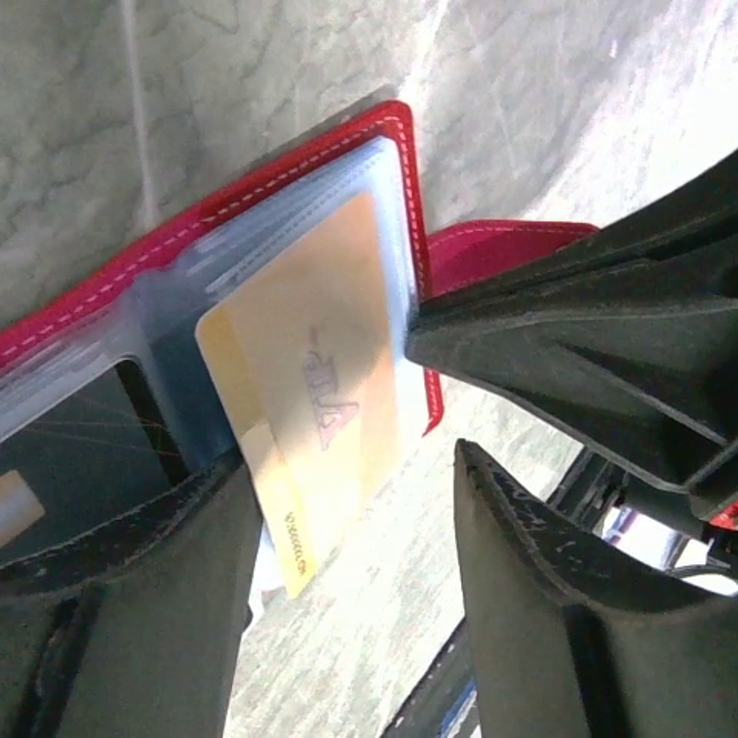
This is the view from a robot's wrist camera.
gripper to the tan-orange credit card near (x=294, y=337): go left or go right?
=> Left
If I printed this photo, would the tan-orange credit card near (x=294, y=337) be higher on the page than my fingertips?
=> Yes
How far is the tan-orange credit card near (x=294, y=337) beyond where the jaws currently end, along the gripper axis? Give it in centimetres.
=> 1.1 centimetres
